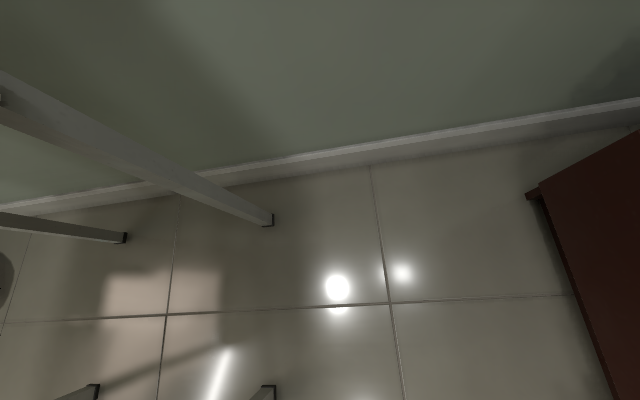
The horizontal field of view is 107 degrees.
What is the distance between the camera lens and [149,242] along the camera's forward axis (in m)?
0.737

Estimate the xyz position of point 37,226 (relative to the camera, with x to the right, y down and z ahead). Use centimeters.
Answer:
(-65.6, 6.2, 54.9)

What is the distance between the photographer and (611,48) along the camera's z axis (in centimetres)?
36.3

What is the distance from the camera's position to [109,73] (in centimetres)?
34.3

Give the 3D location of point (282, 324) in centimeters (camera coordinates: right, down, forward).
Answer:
(-9.3, 30.9, 58.7)

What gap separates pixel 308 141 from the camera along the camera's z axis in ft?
1.811

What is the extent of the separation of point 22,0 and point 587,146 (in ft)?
3.307

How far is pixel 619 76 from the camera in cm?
42.2

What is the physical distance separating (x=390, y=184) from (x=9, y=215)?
867mm

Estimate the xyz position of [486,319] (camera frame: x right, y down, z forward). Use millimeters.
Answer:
(356, 256, 506)

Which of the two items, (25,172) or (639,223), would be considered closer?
(639,223)

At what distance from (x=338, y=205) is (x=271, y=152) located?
0.225 meters

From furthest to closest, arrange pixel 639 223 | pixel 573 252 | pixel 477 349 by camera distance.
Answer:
pixel 477 349 → pixel 573 252 → pixel 639 223

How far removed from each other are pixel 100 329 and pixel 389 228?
869mm

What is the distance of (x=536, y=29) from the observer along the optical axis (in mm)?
325

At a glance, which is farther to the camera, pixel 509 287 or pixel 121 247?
pixel 121 247

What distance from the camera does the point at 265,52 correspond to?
329mm

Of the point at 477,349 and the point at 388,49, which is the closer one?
the point at 388,49

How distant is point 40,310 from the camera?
0.745 m

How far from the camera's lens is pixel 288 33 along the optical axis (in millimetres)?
306

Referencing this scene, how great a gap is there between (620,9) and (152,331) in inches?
43.30

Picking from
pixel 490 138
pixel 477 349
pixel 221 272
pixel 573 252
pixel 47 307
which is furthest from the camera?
pixel 47 307

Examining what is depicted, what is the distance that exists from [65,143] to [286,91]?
28.7 centimetres
